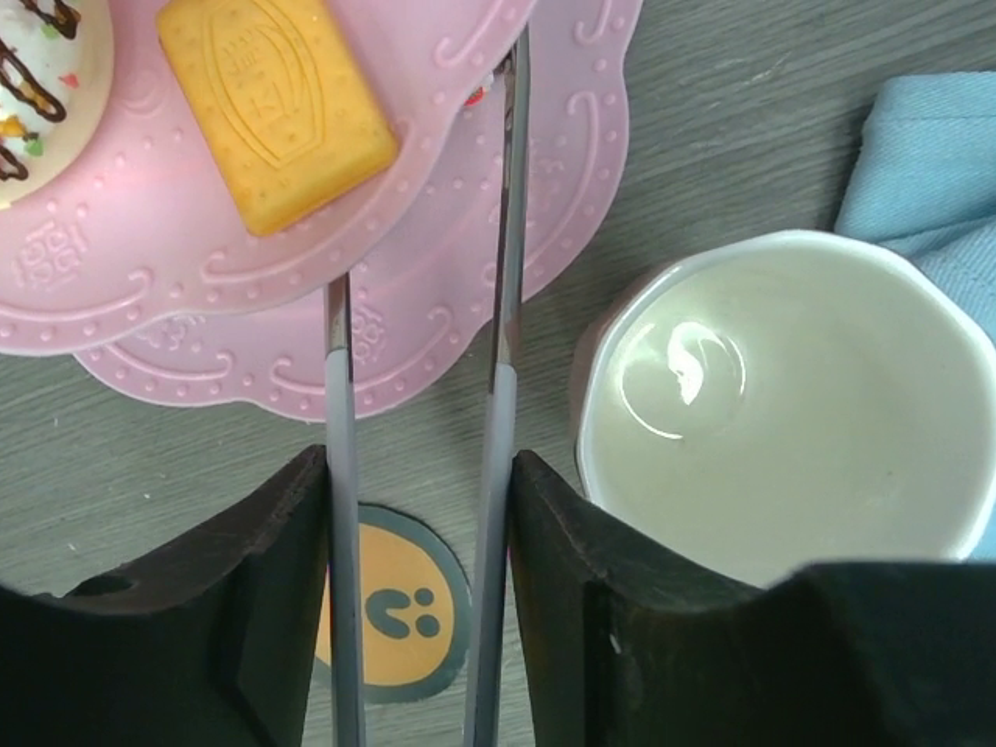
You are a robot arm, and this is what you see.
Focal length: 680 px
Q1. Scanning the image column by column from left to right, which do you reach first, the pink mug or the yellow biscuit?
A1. the yellow biscuit

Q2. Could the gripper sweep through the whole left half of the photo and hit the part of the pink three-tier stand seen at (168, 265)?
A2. yes

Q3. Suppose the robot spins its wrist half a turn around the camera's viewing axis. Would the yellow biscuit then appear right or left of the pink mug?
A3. right

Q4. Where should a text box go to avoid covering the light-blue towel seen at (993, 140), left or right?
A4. left

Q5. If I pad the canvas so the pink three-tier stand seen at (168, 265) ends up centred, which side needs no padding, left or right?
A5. right

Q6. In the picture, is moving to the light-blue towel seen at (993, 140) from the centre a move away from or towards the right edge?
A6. towards

